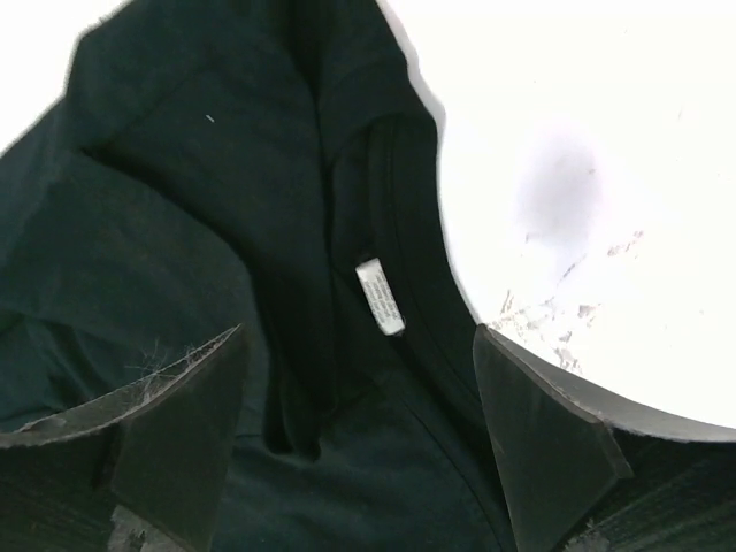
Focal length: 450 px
> With the small white label as the reference, is the black cloth @ (234, 150) to its left or right in the image?
Left.
> Ignoring horizontal offset, is the small white label down or up from the black cloth @ (234, 150) in the frame?
Down.
